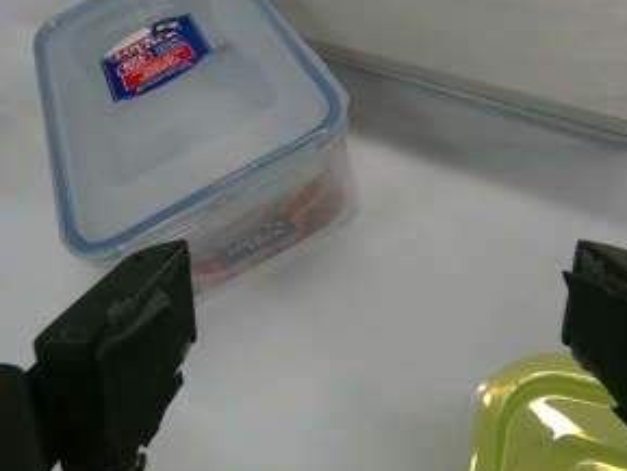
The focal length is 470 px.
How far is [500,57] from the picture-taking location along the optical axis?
0.251 m

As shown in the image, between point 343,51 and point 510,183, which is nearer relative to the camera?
point 510,183

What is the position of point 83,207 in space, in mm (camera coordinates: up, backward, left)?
(11, -192, 91)

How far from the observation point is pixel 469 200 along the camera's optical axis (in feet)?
0.744

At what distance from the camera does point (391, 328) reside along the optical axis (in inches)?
8.04

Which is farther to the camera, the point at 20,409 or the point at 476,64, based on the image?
the point at 476,64

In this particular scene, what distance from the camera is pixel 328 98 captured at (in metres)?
0.191

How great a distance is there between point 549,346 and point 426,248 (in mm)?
67

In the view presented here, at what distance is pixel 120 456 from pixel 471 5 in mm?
298

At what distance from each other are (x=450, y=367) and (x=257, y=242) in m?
0.101

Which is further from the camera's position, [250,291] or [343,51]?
[343,51]

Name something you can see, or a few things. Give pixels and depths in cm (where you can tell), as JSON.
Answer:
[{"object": "yellow-green lid", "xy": [549, 443], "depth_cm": 16.5}, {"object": "clear container", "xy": [194, 118]}]

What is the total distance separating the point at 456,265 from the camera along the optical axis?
21.1 centimetres

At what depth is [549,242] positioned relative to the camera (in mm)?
205

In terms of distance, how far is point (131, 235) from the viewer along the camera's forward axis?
179 mm

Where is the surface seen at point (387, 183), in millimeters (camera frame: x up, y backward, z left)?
(27, -245, -39)

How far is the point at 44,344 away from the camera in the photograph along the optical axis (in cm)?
6.6

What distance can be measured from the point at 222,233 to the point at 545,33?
205mm
